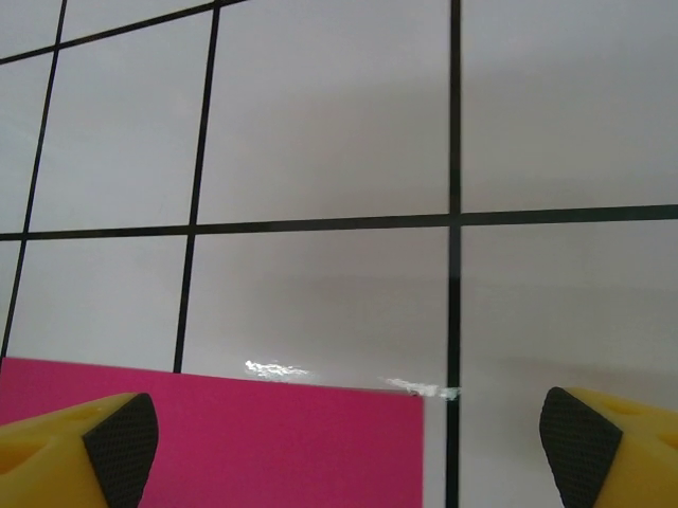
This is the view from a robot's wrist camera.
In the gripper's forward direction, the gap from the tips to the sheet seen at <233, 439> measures 3.2 cm.
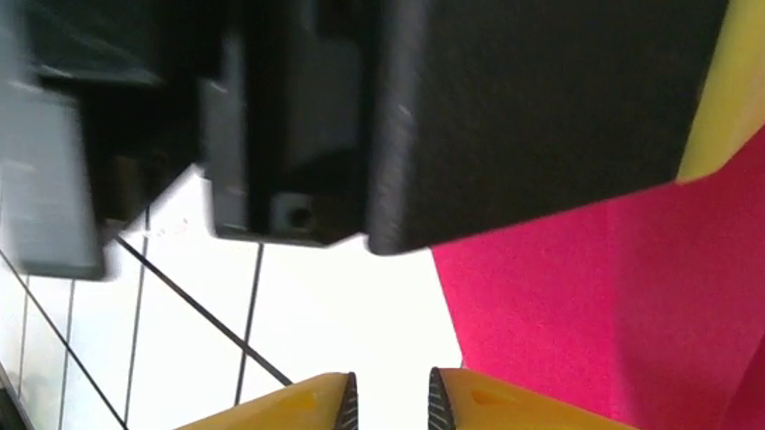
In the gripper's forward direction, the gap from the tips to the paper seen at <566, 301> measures 3.9 cm.
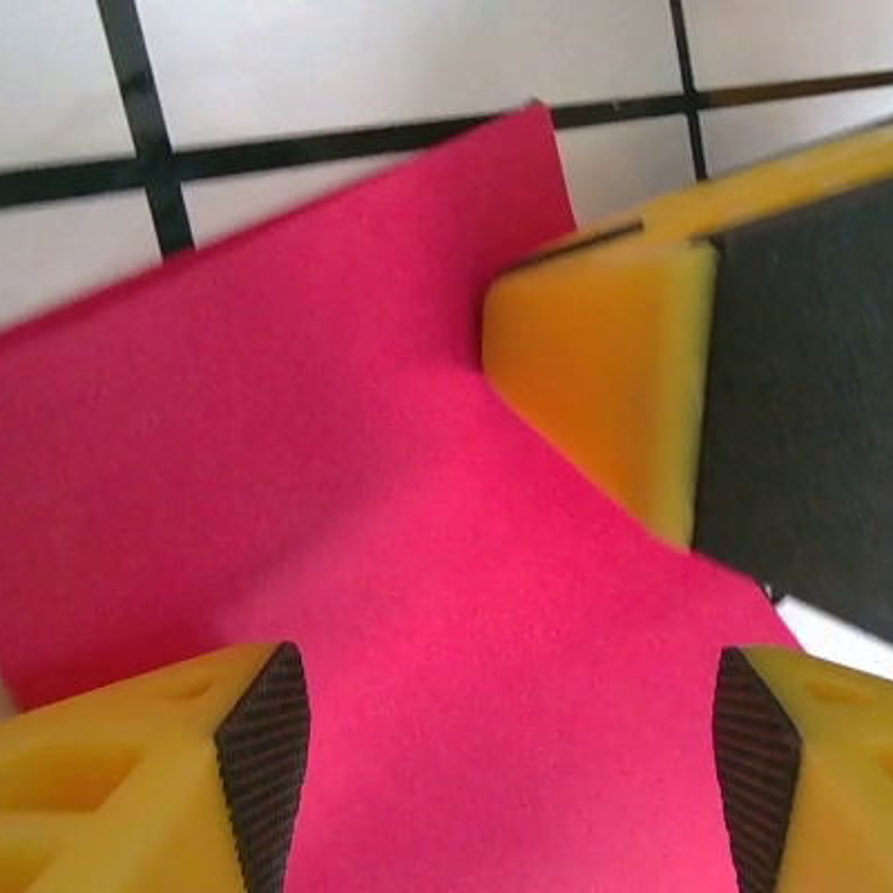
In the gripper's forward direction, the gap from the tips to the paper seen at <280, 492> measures 1.7 cm.
